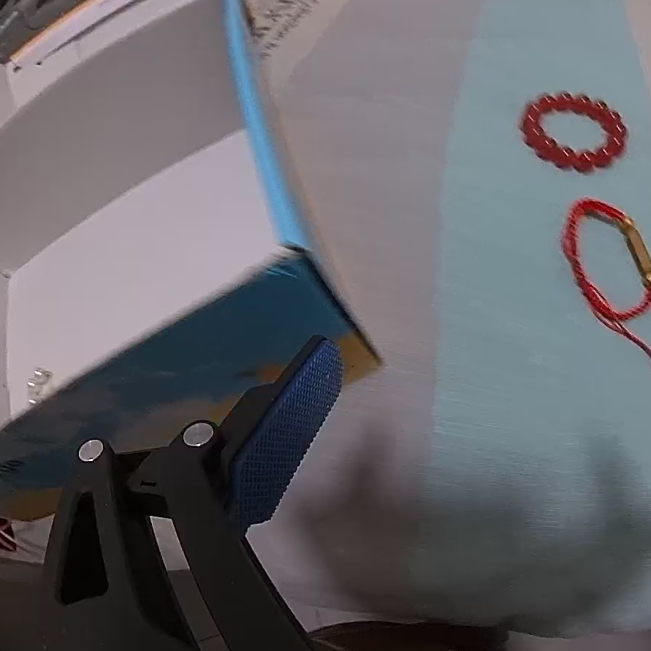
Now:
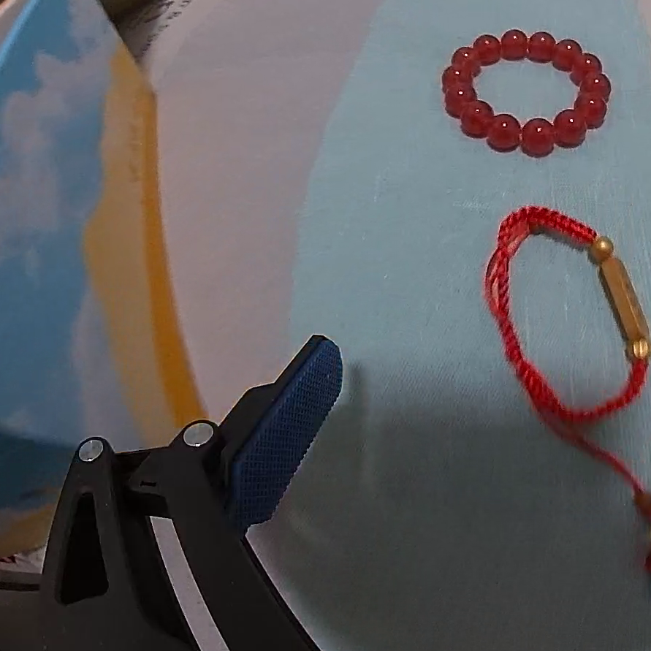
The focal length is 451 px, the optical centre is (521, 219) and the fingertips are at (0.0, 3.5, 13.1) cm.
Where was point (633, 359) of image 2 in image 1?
[647, 284]
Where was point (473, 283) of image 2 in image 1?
[553, 240]
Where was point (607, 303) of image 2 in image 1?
[631, 254]
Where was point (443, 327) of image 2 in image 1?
[537, 264]
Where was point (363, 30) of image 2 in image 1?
[453, 83]
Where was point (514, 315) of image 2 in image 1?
[579, 257]
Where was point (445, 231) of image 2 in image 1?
[533, 211]
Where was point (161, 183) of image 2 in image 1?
[304, 178]
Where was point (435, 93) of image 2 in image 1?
[515, 131]
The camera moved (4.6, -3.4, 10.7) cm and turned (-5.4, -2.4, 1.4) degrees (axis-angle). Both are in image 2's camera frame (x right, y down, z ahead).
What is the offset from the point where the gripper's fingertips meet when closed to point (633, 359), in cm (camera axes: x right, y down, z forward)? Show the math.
Match in image 1: (647, 284)
Lens distortion: small
With the camera's turn undone = (647, 284) rotated by (5.4, 2.4, -1.4) degrees = (667, 238)
Shift in y = 238 - 359 = -121 px
Pixels from centre = 238 - 219 = 19 px
Depth = (focal length * move down - pixels from centre * move ahead) / shift = (451 * (-3.4) - 19 * 10.7) / (-121) = (-1533.4 - 203.3) / (-121) = -1736.7 / (-121) = 14.4 cm
Right of the camera ~ 3.7 cm
Down from the camera ~ 4.7 cm
Offset = (right, down, depth) - fingertips = (3.7, 4.7, 14.4) - (0.0, 3.5, 13.1) = (3.7, 1.2, 1.3) cm
Between the fingers? maybe
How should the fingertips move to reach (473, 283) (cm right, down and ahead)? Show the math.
Match in image 1: (553, 240)
Lens distortion: small
With the camera's turn undone = (553, 240) rotated by (5.4, 2.4, -1.4) degrees = (572, 196)
Shift in x = 572 - 473 = 99 px
Pixels from centre = 572 - 521 = 51 px
Depth = (focal length * move right - pixels from centre * move ahead) / shift = (451 * 4.6 - 51 * 10.7) / 99 = (2074.6 - 545.7) / 99 = 1528.9 / 99 = 15.4 cm
Right of the camera = (x - centre x) * depth / focal length = (473 - 521) * 15.4 / 451 = -1.6 cm
Down from the camera = (y - centre y) * depth / focal length = (283 - 219) * 15.4 / 451 = 2.2 cm
Offset = (right, down, depth) - fingertips = (-1.6, 2.2, 15.4) - (0.0, 3.5, 13.1) = (-1.6, -1.3, 2.3) cm
Between the fingers? no
